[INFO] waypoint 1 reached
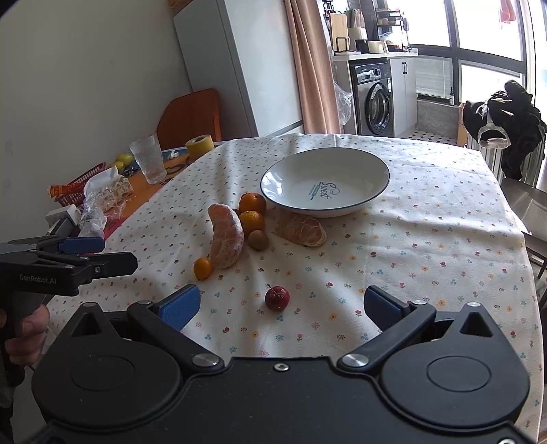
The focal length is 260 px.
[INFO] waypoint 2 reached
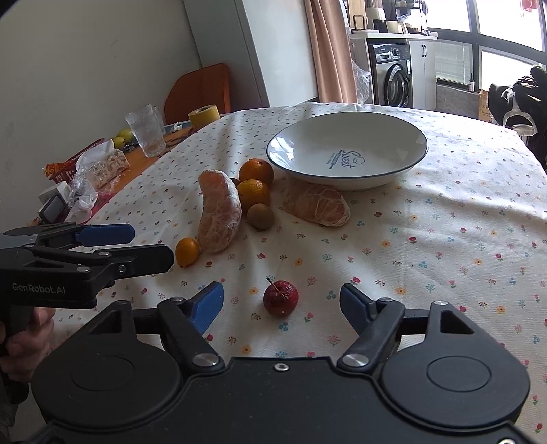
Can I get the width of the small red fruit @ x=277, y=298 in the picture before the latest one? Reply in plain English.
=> Something like 25 millimetres.
